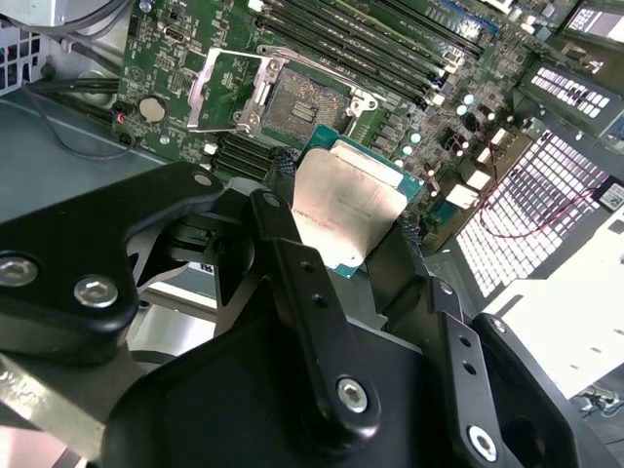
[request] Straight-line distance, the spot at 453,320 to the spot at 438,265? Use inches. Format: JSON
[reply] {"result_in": 9.3}
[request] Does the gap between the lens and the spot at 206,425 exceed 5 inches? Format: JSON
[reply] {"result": false}
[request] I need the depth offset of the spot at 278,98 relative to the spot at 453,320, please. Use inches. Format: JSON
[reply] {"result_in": 8.2}
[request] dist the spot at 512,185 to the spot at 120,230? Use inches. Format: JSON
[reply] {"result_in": 11.6}
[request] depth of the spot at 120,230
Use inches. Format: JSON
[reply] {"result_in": 3.0}
